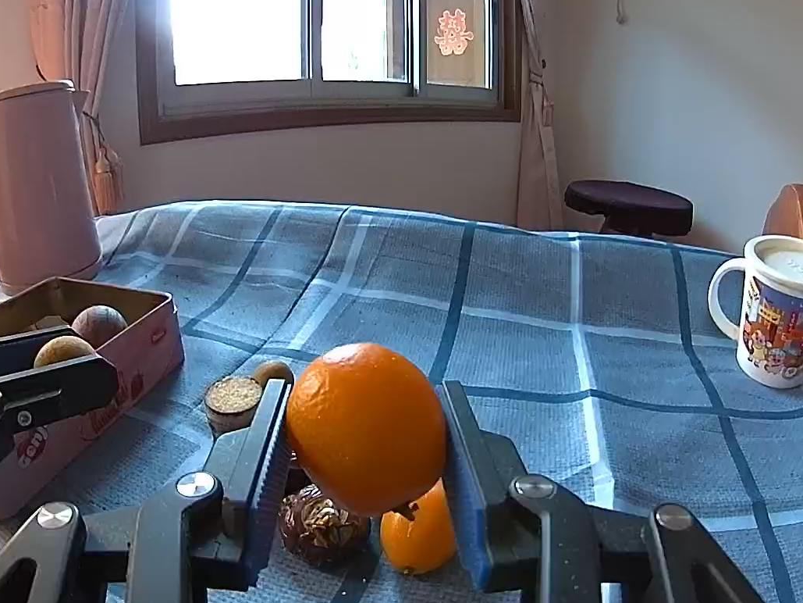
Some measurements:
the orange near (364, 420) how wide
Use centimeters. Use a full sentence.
Edge to edge, the orange near (364, 420) spans 3.3 centimeters.
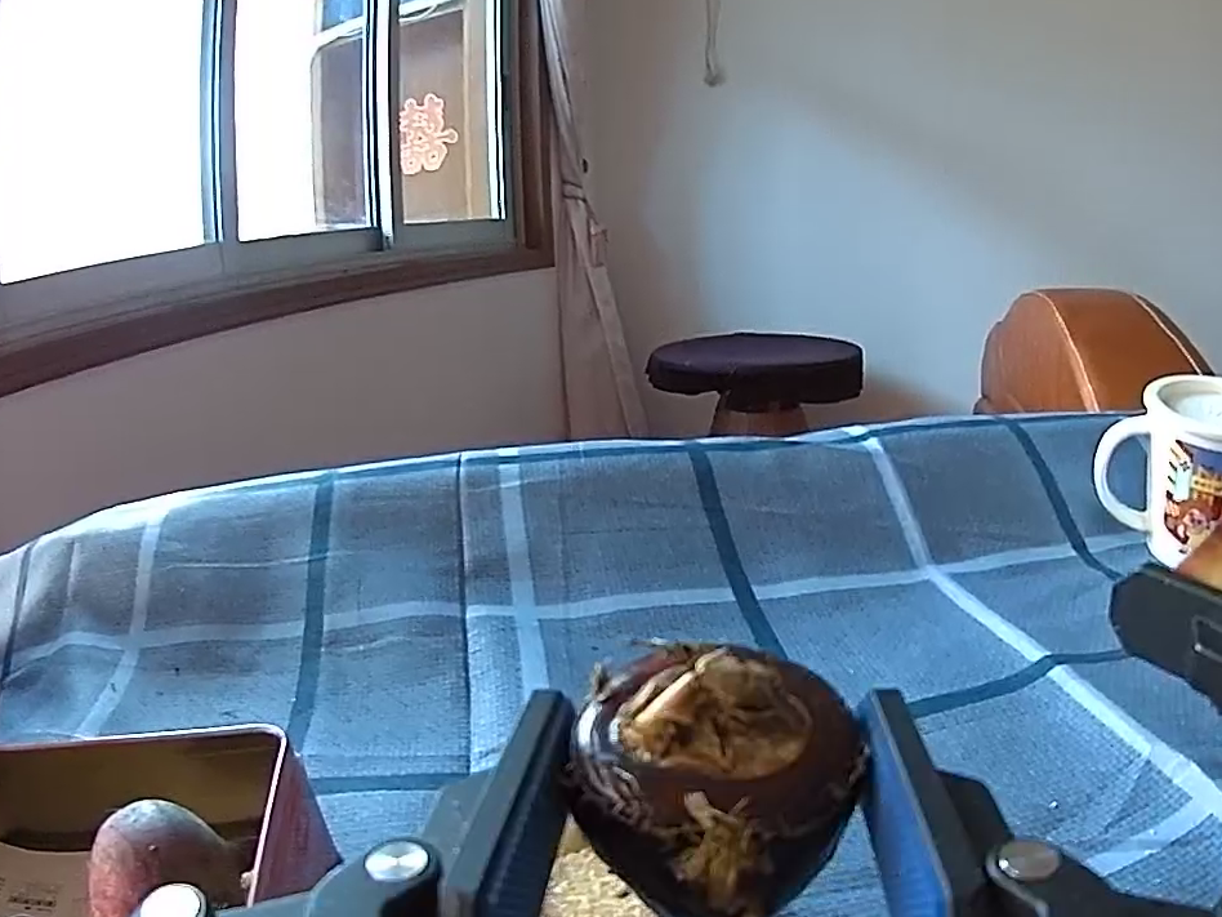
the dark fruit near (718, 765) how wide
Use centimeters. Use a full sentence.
Edge to edge, the dark fruit near (718, 765) spans 3.9 centimeters.
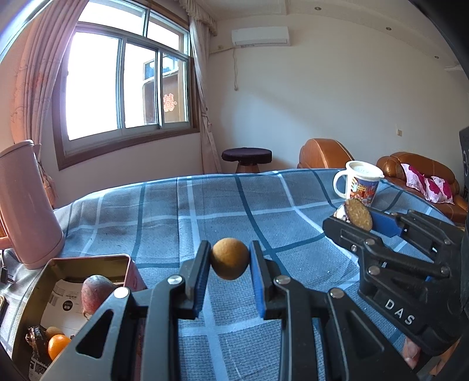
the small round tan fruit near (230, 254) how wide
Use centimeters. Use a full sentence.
Edge to edge, the small round tan fruit near (230, 254) spans 2.4 centimeters.
